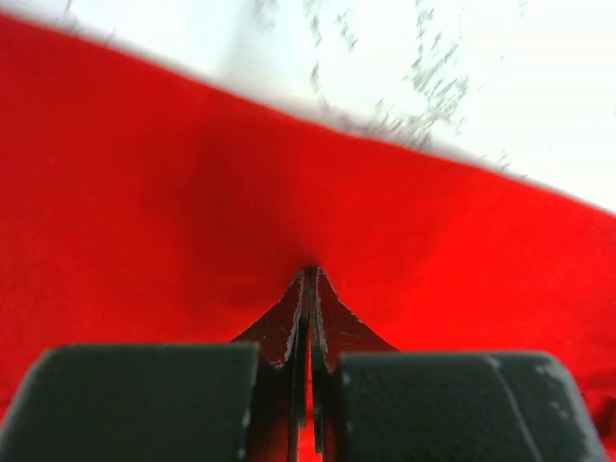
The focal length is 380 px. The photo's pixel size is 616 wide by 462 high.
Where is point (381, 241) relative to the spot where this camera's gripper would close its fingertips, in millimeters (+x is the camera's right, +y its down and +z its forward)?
(30, -15, 6)

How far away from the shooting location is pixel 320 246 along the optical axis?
147mm

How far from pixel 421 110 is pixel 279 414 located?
0.121m

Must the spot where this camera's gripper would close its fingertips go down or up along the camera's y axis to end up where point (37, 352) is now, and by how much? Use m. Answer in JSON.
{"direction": "down", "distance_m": 0.024}

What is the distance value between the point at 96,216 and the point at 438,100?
127 millimetres

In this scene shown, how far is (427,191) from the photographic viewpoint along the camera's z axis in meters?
0.151

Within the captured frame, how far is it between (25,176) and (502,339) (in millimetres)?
221

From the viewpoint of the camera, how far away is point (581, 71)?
0.156 m

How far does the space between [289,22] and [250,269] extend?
85mm

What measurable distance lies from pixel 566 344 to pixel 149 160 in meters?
0.239

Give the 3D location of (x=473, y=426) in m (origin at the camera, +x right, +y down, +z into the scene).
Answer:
(0.013, 0.015, 0.030)

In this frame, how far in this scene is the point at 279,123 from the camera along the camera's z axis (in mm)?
126

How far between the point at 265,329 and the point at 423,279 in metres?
0.103

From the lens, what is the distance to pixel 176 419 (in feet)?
0.099

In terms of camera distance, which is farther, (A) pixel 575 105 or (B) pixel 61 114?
(A) pixel 575 105

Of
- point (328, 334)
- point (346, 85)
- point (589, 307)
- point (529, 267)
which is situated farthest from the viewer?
point (589, 307)

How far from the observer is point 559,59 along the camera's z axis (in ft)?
0.495

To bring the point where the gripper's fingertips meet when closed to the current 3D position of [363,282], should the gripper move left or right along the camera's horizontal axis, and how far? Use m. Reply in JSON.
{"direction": "right", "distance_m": 0.023}

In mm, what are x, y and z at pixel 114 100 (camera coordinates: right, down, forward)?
(-59, -39, 110)

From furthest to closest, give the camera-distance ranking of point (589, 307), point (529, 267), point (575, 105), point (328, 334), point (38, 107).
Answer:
point (589, 307) > point (529, 267) > point (575, 105) > point (38, 107) > point (328, 334)

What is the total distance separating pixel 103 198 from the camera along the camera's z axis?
4.71 inches

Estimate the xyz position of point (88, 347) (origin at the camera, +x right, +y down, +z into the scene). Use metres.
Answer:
(-0.021, 0.011, 0.034)

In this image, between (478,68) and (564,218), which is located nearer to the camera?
(478,68)

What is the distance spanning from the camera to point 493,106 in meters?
0.150

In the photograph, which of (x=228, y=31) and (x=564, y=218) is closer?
(x=228, y=31)

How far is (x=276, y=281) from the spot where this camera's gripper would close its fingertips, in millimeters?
13

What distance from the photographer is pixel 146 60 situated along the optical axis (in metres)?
0.109
